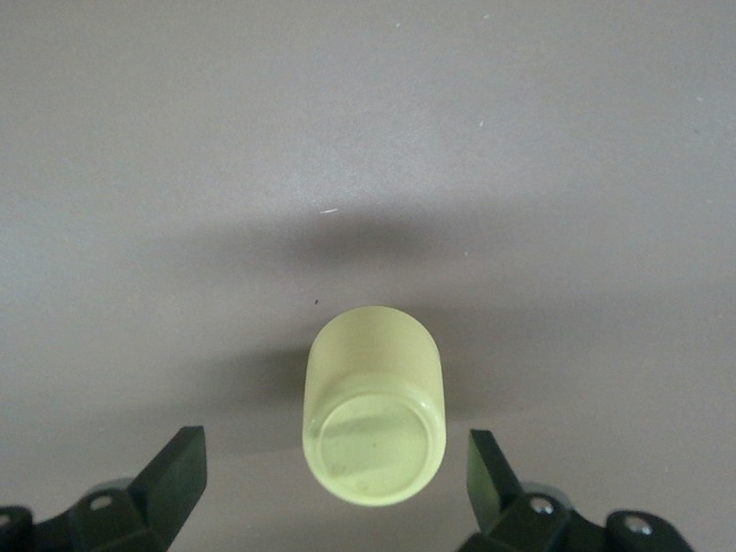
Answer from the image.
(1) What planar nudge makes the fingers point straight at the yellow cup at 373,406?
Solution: right: 12 mm / up: 12 mm
